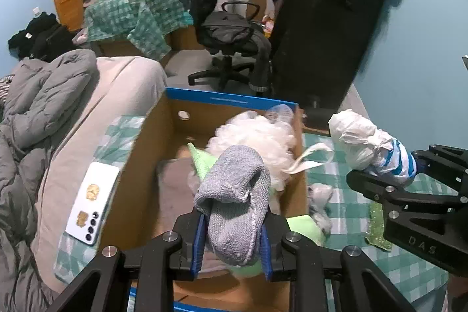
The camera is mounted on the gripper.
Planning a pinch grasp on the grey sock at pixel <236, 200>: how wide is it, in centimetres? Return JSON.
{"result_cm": 3.8}
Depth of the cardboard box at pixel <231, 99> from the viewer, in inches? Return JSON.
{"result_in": 12.5}
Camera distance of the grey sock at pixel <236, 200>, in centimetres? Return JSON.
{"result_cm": 9.6}
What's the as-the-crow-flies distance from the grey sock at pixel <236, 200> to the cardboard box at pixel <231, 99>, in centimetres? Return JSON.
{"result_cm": 24.2}
